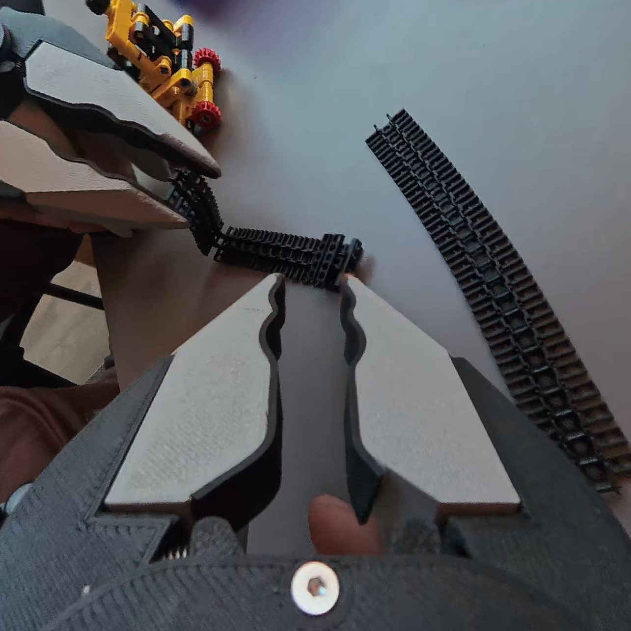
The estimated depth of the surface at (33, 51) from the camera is 180 millimetres.
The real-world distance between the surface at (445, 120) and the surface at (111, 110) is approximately 140 millimetres.
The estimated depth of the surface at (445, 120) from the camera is 162 millimetres.
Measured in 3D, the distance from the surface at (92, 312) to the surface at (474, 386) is 1902 millimetres.
